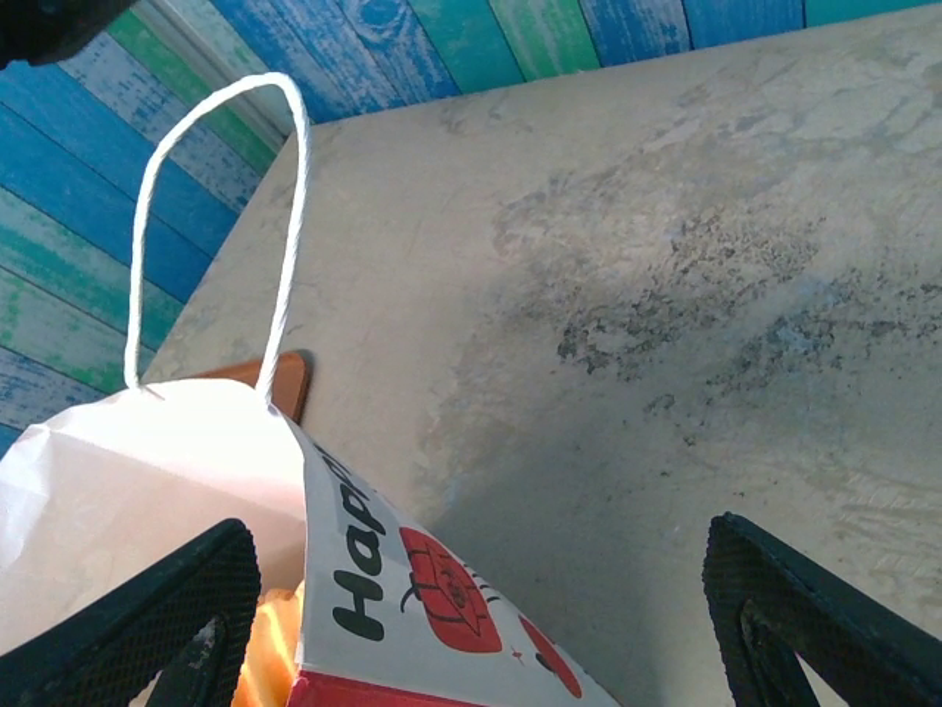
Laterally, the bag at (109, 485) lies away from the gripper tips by 149 mm to the left.
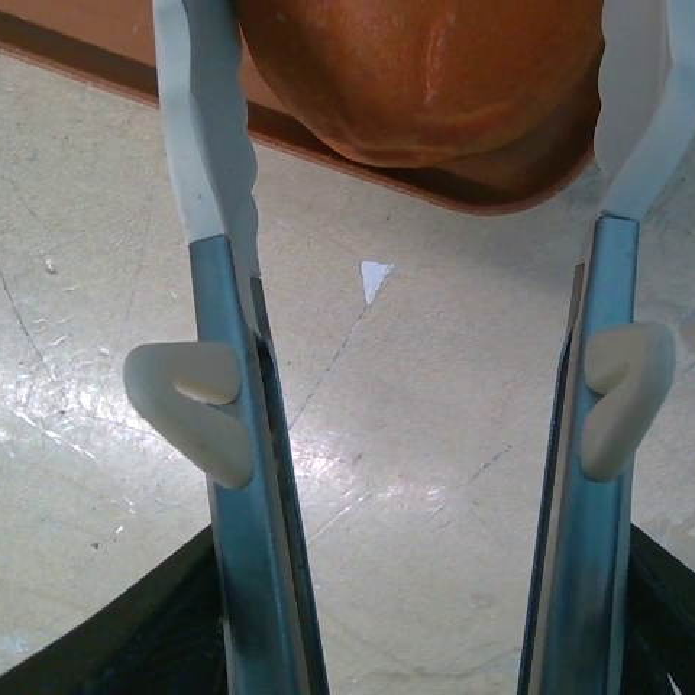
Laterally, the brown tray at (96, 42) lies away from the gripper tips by 89 mm to the left.
